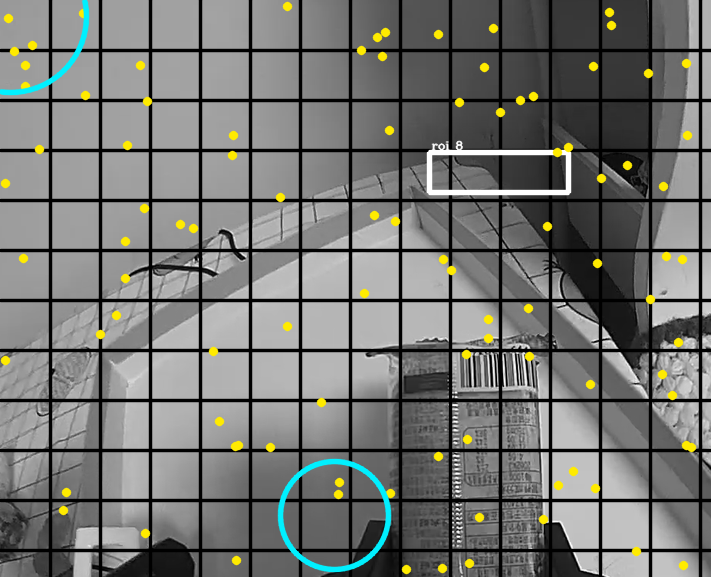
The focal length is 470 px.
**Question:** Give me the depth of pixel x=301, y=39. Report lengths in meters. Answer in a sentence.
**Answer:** From where the picture was taken, pixel x=301, y=39 is about 0.378 m away.

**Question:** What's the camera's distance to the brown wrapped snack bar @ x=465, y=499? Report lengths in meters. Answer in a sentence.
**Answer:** From the look of it, the brown wrapped snack bar @ x=465, y=499 is 0.092 m from the camera.

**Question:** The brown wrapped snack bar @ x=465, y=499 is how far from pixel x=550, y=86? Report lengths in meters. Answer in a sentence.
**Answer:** distance from pixel x=550, y=86 to the brown wrapped snack bar @ x=465, y=499 is roughly 0.406 m

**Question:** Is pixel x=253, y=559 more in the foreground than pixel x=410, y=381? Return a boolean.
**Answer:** false

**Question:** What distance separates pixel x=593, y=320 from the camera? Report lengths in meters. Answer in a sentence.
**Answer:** Pixel x=593, y=320 has a depth from the camera of 0.206 m.

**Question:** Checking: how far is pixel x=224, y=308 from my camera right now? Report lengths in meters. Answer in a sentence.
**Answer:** The distance from the camera to pixel x=224, y=308 is 0.292 m.

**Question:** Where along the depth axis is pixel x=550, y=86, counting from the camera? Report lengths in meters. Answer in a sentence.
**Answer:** The range from the camera to pixel x=550, y=86 is 0.385 m.

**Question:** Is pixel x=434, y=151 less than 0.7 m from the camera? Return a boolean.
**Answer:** true

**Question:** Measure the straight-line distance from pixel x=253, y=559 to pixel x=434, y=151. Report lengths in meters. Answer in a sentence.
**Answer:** Measured in 3D, the distance from pixel x=253, y=559 to pixel x=434, y=151 is 0.387 m.

